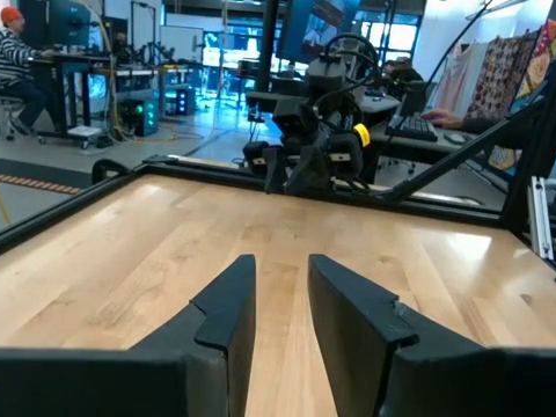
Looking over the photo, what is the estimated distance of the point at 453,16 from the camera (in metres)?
3.918

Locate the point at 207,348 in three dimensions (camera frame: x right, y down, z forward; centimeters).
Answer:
(-1.1, 2.2, 5.7)

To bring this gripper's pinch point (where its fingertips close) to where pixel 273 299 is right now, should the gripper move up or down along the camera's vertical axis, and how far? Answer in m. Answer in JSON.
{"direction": "down", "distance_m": 0.080}

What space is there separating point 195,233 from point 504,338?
397 millimetres

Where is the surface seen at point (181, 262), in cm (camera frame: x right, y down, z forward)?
(-12.1, 6.7, 46.0)

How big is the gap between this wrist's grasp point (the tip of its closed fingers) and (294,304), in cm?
31.3

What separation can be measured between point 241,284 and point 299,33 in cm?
135.2

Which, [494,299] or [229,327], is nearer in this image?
[229,327]

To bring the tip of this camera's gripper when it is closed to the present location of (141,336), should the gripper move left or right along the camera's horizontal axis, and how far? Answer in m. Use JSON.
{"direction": "left", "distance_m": 0.123}

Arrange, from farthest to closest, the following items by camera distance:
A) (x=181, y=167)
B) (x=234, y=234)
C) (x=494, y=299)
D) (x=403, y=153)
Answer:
(x=403, y=153) → (x=181, y=167) → (x=234, y=234) → (x=494, y=299)

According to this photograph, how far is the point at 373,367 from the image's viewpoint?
0.066 metres

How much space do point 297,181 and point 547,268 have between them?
0.403m

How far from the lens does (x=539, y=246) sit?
2.093 ft

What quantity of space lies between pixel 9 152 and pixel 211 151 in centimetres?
198.3

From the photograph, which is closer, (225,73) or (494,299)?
(494,299)

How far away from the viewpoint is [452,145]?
1.141 metres

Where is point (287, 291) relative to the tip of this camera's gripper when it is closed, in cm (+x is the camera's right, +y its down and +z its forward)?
(0.9, 7.5, 32.4)

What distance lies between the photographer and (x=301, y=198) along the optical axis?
2.482 feet

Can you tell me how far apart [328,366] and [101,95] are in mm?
5043

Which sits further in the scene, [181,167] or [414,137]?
[414,137]

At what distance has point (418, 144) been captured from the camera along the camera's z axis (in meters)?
1.151

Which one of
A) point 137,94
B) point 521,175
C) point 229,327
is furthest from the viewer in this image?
point 137,94

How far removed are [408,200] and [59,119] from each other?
429.8 cm

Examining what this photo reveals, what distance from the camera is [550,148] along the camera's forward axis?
67.0 centimetres

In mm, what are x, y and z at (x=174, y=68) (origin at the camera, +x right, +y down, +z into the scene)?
(-1346, -1807, 4773)

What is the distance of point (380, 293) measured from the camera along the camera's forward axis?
0.081 m

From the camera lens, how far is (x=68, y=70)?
12.785 feet
